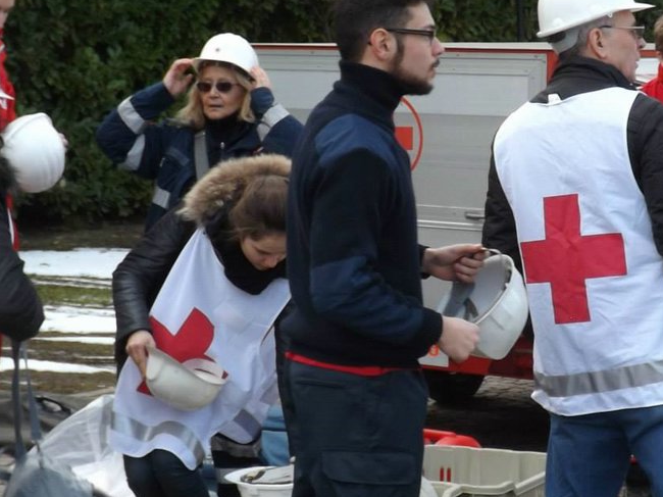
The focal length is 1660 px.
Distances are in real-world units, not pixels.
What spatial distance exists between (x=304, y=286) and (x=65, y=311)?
7.30m

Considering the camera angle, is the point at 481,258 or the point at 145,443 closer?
the point at 481,258

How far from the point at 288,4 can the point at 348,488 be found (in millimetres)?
11577

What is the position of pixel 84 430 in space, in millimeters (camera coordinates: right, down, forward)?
(-1002, 738, 6861)

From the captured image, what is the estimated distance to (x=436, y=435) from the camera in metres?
6.51

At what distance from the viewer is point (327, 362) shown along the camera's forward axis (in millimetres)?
4132

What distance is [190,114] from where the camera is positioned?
6.65m

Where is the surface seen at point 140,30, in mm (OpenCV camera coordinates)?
(-1606, -1842, 14111)

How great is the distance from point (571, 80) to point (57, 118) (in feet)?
31.0

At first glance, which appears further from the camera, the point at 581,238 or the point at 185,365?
the point at 185,365

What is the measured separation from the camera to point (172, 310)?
5.54 meters

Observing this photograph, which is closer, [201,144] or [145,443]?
[145,443]

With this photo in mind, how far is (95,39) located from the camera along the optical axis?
13888mm

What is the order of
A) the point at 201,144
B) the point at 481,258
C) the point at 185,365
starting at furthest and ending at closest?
the point at 201,144
the point at 185,365
the point at 481,258

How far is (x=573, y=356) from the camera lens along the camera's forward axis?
4579 millimetres

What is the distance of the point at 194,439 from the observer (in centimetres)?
556

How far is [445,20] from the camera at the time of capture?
16.4 meters

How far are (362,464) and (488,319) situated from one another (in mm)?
616

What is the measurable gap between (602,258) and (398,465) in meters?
0.87

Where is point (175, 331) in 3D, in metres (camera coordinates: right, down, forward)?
(-0.51, 0.27, 5.55)

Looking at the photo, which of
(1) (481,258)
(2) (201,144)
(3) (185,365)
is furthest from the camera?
(2) (201,144)

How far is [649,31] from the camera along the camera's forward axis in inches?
600

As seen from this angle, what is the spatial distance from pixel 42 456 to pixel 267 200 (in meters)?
1.11
